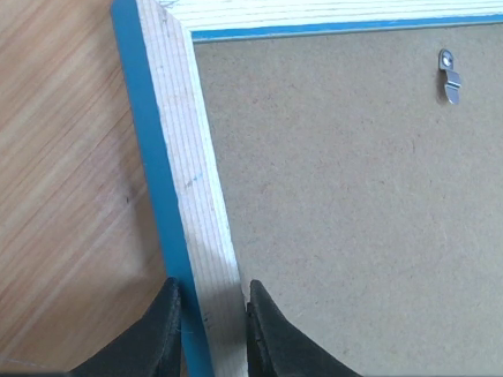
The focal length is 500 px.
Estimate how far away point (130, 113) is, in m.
0.146
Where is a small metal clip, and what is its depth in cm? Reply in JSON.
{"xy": [451, 84], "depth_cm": 20.2}
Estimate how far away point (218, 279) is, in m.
0.142
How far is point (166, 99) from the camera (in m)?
0.135
